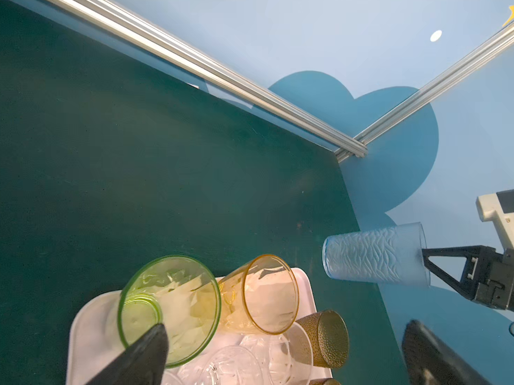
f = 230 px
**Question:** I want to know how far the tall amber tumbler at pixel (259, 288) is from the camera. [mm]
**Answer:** ~287 millimetres

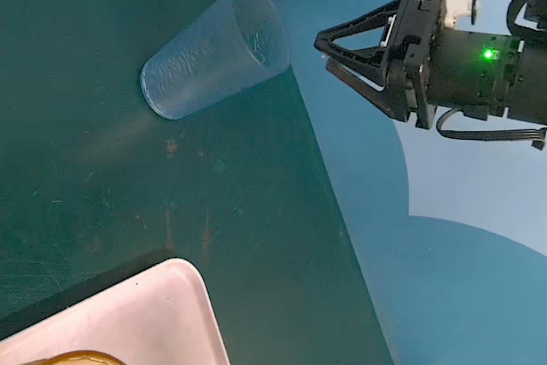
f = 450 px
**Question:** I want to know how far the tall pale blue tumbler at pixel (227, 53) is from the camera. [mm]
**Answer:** ~385 millimetres

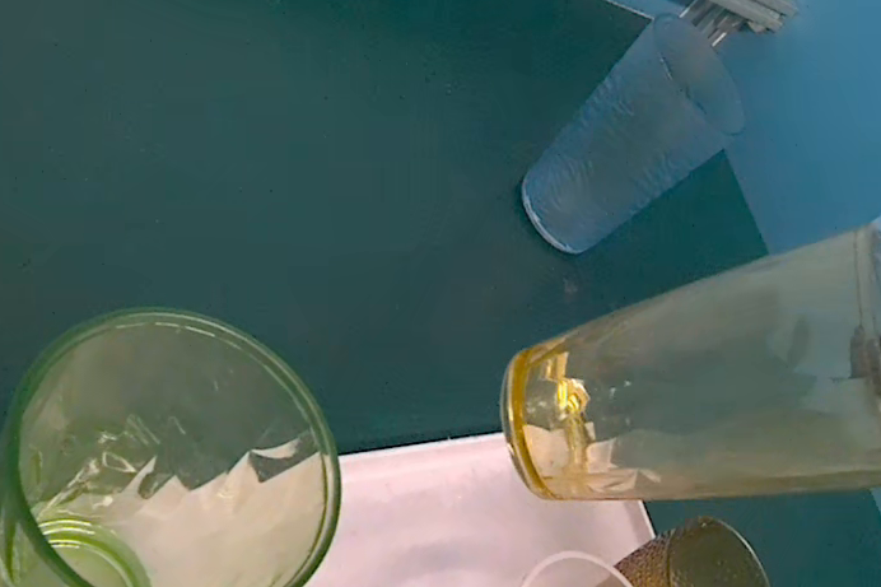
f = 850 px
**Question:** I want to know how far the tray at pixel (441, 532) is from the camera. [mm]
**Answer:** ~429 millimetres

